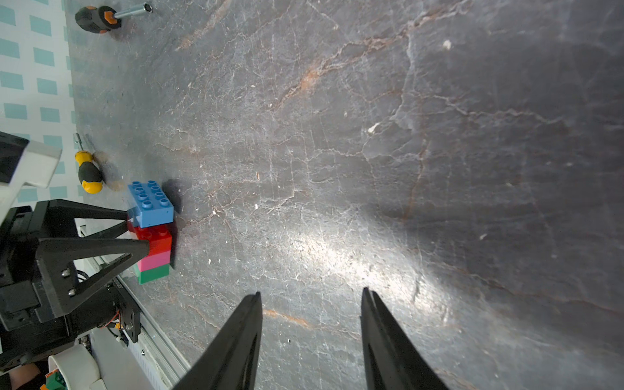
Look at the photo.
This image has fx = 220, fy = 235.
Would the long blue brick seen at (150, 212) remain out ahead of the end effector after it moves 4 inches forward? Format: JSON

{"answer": true}

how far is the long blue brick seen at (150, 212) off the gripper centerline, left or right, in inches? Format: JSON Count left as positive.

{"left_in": 7.1}

